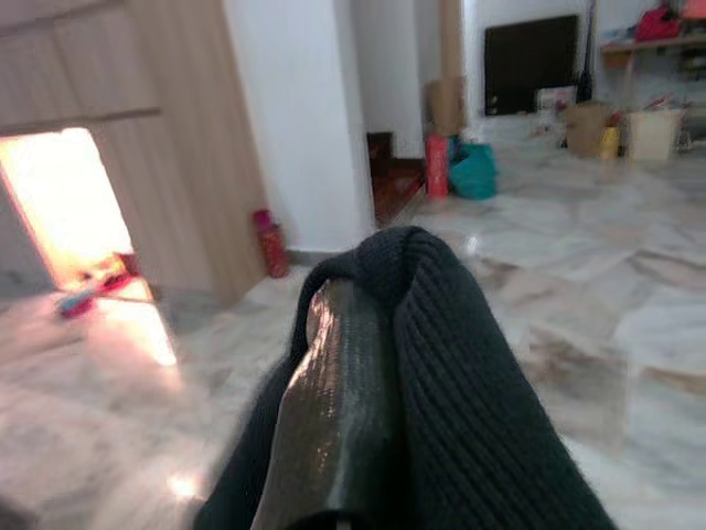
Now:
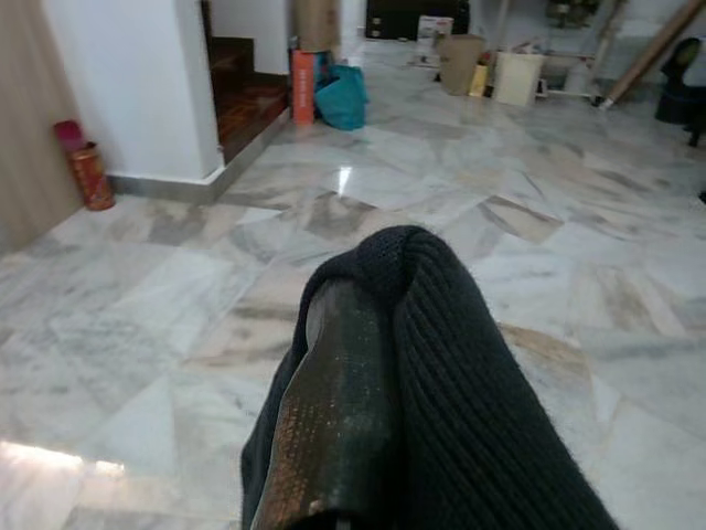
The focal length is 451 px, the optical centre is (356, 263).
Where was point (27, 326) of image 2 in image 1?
[240, 366]
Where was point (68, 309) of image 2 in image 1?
[268, 354]
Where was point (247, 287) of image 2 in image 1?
hidden
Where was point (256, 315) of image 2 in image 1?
hidden
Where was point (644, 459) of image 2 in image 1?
out of view
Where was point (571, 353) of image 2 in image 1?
out of view
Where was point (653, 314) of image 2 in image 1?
out of view
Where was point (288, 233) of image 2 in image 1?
hidden
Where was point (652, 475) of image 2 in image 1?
out of view
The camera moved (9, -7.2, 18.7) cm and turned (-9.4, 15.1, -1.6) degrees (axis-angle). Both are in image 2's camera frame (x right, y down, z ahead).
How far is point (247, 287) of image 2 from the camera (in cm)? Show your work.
Same point in image 1: hidden, so can't triangulate
Depth ≈ 126.8 cm
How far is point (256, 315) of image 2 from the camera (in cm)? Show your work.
Same point in image 1: hidden, so can't triangulate
Depth ≈ 117.5 cm
